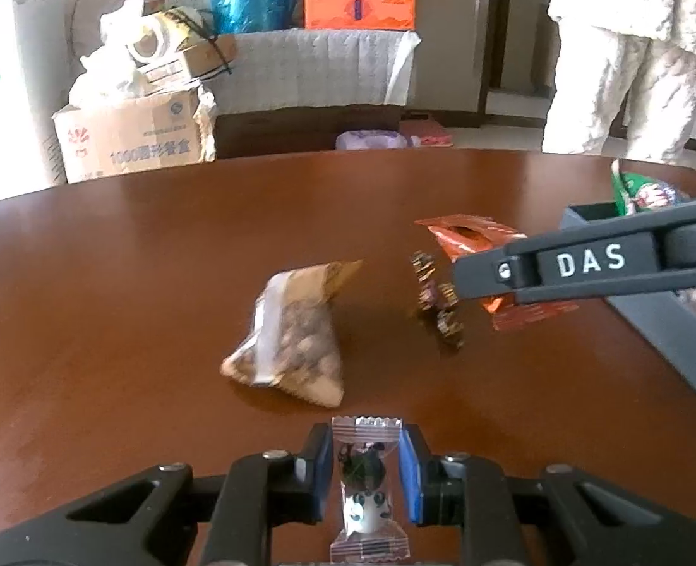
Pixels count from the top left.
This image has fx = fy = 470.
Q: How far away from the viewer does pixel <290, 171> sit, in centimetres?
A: 48.5cm.
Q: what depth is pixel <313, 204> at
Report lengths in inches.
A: 16.5in.
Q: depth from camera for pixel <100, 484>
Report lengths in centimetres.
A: 18.5cm.
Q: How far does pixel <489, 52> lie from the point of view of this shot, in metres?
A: 2.124m.
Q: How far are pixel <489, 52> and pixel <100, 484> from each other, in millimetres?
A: 2477mm.
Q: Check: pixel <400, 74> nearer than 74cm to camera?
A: No.
